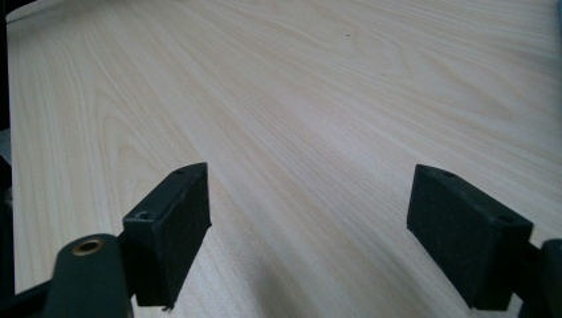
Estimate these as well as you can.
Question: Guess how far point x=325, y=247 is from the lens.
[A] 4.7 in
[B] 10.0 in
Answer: [A]

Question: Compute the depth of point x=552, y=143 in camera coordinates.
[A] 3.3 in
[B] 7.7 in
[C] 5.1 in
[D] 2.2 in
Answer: [C]

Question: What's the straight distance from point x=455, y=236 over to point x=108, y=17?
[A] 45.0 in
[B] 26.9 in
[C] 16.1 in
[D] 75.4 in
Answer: [C]

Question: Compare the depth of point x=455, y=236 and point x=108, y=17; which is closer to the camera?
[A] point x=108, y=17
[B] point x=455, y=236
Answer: [B]

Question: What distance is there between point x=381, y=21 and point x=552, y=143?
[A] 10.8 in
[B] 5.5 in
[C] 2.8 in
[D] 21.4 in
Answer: [B]

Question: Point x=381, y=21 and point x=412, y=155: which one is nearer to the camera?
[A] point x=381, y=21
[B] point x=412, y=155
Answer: [B]

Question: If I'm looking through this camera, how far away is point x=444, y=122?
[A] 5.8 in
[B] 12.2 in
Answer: [A]

